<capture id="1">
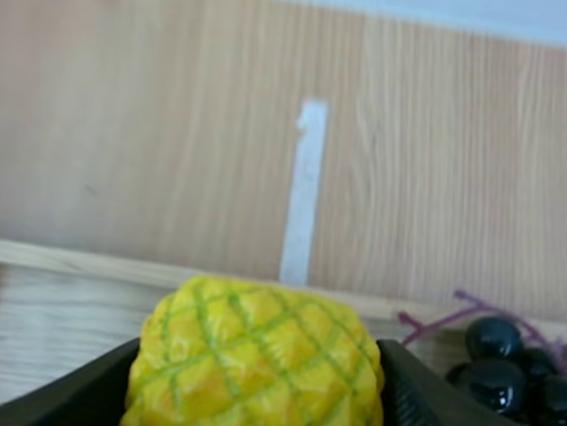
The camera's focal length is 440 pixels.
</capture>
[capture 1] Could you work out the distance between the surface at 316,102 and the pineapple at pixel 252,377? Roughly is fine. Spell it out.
One hundred fifty-nine millimetres
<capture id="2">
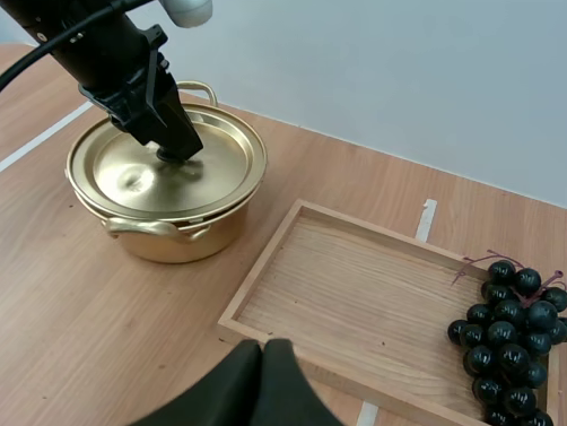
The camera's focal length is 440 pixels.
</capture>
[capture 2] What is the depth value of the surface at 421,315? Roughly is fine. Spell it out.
Three hundred seventy millimetres
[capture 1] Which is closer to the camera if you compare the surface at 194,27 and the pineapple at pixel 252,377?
The pineapple at pixel 252,377
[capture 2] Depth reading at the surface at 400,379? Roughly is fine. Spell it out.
Three hundred thirty millimetres
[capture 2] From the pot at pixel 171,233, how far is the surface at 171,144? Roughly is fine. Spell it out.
Eighty-one millimetres
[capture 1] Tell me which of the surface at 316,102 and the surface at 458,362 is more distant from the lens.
The surface at 316,102
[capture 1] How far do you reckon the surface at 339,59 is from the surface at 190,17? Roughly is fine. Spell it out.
Seventy-seven millimetres
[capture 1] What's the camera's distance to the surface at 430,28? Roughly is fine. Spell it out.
Two hundred twenty-eight millimetres
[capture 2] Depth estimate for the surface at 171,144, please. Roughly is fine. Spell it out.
Three hundred seventy-three millimetres
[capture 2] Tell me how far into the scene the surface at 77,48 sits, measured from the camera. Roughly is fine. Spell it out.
Two hundred eighty-eight millimetres
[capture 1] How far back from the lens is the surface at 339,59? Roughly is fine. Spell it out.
Two hundred twenty-two millimetres
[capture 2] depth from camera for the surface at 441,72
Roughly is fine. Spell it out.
Four hundred fifty-three millimetres
